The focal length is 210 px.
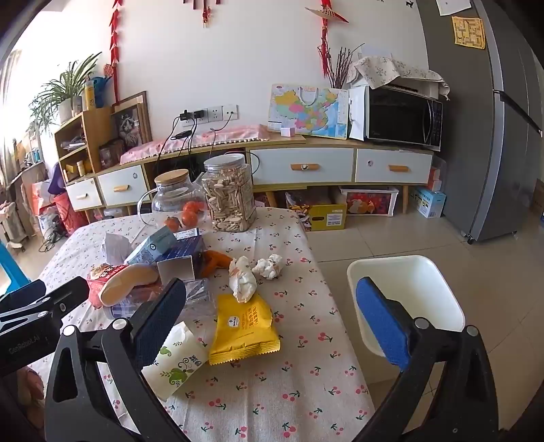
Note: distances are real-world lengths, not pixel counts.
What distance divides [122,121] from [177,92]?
1.432 feet

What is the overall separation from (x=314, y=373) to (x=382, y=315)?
169 millimetres

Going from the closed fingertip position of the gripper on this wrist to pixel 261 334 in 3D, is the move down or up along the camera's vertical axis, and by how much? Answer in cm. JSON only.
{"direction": "down", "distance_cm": 7.8}

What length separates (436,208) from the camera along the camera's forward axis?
981 millimetres

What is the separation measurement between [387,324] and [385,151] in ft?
3.294

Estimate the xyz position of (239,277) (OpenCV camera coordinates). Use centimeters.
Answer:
(-4.6, 7.9, 28.6)

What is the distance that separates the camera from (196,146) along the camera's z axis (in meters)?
0.897

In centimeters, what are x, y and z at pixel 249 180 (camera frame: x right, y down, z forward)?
(-4.8, -8.7, 43.1)

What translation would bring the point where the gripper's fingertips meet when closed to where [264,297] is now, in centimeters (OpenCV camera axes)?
(-1.2, 7.2, 16.1)

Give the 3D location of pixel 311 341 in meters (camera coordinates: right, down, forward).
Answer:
(0.048, 0.148, 0.227)

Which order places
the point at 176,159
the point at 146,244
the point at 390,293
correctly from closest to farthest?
the point at 146,244 → the point at 390,293 → the point at 176,159

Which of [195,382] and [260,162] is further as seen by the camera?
[260,162]

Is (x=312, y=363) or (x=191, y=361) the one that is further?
(x=312, y=363)

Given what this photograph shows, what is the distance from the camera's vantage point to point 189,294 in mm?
243

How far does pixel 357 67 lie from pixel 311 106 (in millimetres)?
360

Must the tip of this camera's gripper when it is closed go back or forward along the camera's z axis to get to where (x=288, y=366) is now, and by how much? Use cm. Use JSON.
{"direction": "forward", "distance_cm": 6.8}

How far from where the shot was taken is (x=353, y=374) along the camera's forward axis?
179mm

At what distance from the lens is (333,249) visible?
2.845 ft

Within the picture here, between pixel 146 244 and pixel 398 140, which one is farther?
pixel 398 140

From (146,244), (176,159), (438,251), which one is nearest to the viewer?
(146,244)

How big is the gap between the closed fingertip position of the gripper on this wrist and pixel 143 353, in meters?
0.089

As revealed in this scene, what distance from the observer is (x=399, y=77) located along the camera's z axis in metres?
0.609

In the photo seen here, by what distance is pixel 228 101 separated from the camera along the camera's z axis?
101.2 centimetres

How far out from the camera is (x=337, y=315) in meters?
0.258

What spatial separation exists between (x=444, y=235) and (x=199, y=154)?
1386 mm

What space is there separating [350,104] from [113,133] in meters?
1.458

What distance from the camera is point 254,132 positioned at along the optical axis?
894mm
